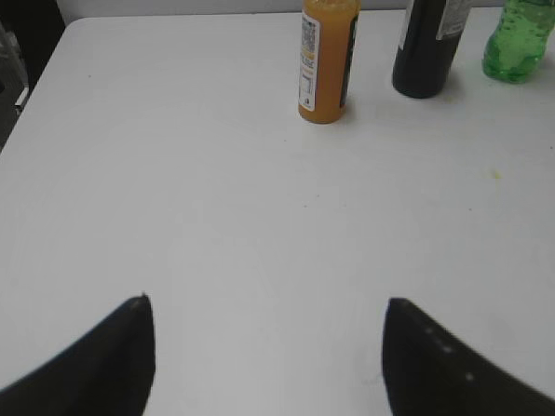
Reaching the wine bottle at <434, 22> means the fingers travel 6.6 inches right, 3.3 inches up and 15.2 inches forward.
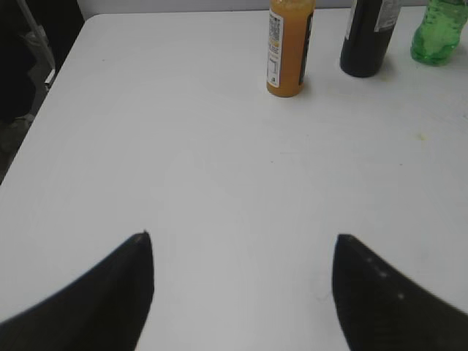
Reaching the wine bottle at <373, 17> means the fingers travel 6.6 inches right, 3.3 inches up and 15.3 inches forward.
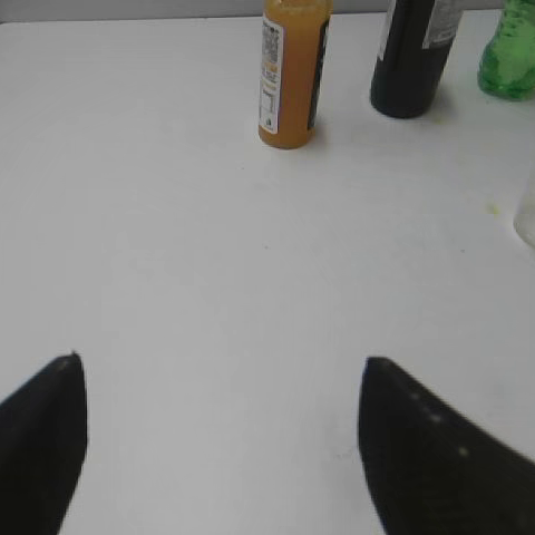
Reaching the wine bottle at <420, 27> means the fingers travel 6.6 inches right, 3.3 inches up and 15.3 inches forward.
